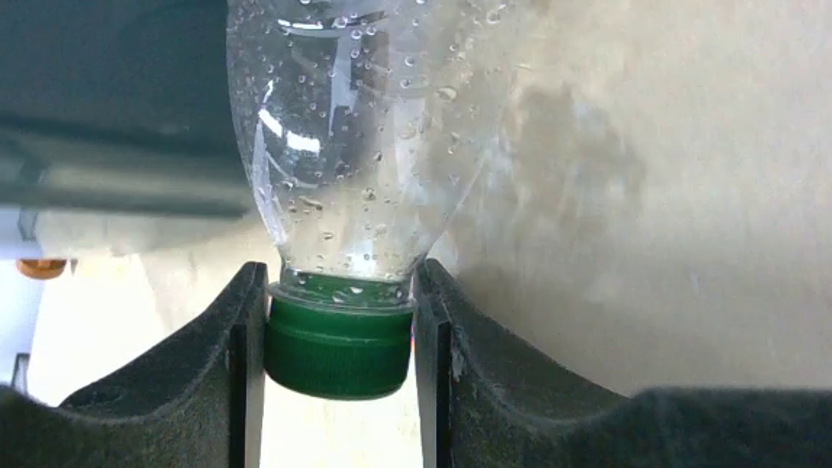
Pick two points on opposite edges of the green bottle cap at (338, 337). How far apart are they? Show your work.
Physical size ≈ 1.9 cm
Edge pixels: (331, 399), (343, 301)
Apparent size = √((343 − 331)² + (399 − 301)²) = 99 px
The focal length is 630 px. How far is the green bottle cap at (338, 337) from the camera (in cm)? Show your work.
Depth = focal length × physical size ÷ apparent size = 630 × 1.9 ÷ 99 = 12.1 cm
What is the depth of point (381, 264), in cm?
11.8
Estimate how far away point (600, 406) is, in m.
0.071
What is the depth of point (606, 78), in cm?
11.7
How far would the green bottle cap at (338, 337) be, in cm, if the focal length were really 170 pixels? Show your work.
Depth = focal length × physical size ÷ apparent size = 170 × 1.9 ÷ 99 = 3.3 cm
